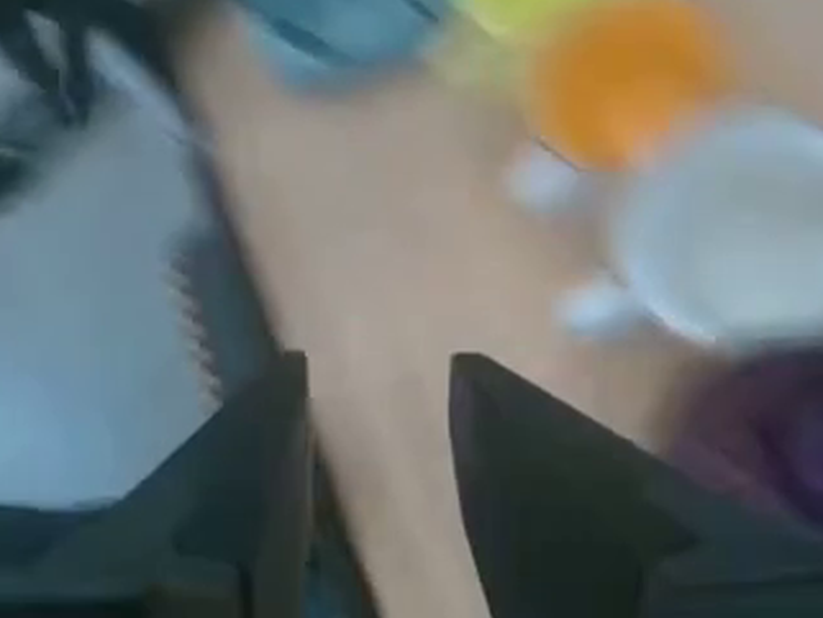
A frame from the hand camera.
the dark purple translucent cup at <821, 432> left or right of hand	Right.
forward reach from the fingertips to the dark purple translucent cup at <821, 432>	16.6cm.
